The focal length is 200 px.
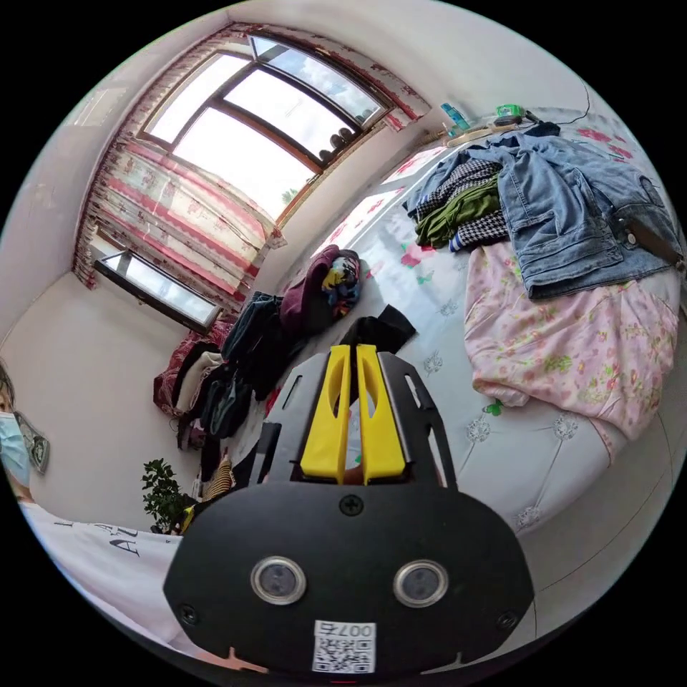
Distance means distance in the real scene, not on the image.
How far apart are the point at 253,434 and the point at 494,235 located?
113.7 cm

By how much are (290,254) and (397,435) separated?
6.808 feet

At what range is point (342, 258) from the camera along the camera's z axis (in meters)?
0.700

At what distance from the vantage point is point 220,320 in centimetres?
203.1

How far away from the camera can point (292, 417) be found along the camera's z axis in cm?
7.5

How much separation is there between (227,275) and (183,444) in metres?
1.701

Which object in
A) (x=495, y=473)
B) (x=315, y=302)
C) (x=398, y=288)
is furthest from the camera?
(x=315, y=302)

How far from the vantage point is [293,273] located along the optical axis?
1810mm

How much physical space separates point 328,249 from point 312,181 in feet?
5.023

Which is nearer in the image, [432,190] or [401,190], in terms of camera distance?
[432,190]

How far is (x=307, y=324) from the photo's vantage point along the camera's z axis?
73.3 cm

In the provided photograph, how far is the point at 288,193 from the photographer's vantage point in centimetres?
166.7

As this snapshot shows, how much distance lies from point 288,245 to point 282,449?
2.053m

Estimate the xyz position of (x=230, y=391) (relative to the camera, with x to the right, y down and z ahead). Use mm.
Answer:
(-608, 235, 970)

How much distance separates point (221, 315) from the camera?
206.7 cm

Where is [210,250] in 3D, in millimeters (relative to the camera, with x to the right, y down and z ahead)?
(-1348, -992, 1635)

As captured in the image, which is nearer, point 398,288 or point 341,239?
point 398,288

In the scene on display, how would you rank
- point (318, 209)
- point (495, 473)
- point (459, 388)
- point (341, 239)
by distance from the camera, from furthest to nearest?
point (318, 209), point (341, 239), point (459, 388), point (495, 473)

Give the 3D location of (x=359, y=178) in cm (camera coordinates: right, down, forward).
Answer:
(15.8, -160.1, 148.6)

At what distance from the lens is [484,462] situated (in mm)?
211

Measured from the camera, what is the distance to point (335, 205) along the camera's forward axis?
1619 mm

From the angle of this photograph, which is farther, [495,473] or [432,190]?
[432,190]

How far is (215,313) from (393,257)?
2119 millimetres
